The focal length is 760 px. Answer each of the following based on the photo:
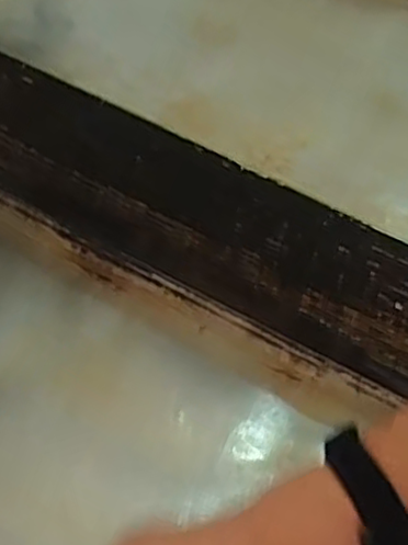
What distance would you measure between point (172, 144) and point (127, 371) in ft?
0.580

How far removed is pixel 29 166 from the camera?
2.299 ft

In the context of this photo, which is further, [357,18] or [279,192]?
[357,18]

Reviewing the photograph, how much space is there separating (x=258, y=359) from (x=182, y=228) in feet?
0.413

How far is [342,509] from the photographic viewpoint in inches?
14.47

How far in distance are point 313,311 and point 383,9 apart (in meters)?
0.403

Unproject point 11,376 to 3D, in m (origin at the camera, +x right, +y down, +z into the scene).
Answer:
(-0.144, 0.079, 0.578)

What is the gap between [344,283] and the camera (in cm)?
56.5

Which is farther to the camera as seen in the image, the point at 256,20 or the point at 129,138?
the point at 256,20

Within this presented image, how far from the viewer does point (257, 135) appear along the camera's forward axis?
628mm

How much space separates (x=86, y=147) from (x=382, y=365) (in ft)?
1.007

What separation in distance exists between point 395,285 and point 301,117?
0.609 ft

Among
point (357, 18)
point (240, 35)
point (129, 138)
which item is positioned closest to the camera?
point (129, 138)

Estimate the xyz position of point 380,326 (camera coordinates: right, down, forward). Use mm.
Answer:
(135, 41, 569)

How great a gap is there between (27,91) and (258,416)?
0.328m

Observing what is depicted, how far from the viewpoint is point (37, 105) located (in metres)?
0.651

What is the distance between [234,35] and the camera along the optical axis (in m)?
0.751

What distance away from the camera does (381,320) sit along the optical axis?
565 millimetres

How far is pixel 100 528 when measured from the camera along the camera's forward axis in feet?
1.611

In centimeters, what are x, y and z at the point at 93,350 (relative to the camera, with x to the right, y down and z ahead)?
(-8.4, 6.0, 58.8)

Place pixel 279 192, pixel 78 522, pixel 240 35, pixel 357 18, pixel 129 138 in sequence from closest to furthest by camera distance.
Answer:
pixel 78 522, pixel 279 192, pixel 129 138, pixel 240 35, pixel 357 18

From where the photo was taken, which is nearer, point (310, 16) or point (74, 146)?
point (74, 146)

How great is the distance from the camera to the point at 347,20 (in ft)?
2.641
